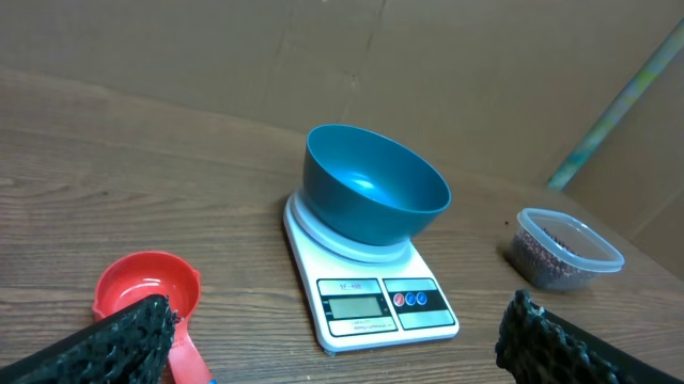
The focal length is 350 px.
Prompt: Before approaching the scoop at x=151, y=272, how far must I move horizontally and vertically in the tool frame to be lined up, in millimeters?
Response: left 143 mm, down 94 mm

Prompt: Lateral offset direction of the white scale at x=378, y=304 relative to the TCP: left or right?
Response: right

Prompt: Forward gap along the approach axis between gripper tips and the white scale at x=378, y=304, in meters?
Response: 0.175 m

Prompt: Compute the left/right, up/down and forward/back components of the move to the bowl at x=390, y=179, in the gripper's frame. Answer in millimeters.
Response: right 61 mm, down 113 mm, forward 346 mm

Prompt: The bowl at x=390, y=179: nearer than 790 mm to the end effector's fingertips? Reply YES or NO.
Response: YES

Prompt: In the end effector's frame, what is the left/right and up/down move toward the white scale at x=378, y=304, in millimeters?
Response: right 33 mm, down 165 mm

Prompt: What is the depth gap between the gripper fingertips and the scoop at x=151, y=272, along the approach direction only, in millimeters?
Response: 133 mm

